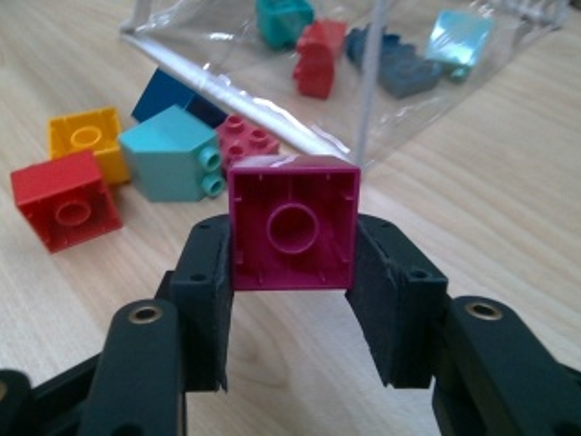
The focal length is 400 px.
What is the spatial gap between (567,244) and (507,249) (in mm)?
28

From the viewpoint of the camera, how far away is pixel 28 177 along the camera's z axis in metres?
0.141

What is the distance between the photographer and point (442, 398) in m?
0.071

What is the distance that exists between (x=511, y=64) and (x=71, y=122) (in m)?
0.273

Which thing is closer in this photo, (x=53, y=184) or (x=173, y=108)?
(x=53, y=184)

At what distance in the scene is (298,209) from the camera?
0.098 meters

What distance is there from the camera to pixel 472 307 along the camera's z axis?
2.80 inches

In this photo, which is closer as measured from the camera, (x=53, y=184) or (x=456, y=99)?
(x=53, y=184)

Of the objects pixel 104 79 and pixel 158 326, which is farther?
pixel 104 79

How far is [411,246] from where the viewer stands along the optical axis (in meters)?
0.086

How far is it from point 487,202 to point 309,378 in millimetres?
121

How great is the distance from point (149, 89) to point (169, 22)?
11.9 centimetres

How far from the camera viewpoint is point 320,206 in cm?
9.8

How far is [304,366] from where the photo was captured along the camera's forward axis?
13.8 centimetres

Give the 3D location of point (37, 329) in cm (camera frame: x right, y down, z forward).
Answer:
(-9.3, 4.1, 13.7)

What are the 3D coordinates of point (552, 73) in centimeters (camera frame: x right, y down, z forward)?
(17.0, -9.4, 27.0)

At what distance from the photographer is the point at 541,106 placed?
0.807 feet

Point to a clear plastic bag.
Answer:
[382,117]

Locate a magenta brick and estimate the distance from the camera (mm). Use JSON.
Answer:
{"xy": [293, 224], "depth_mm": 98}
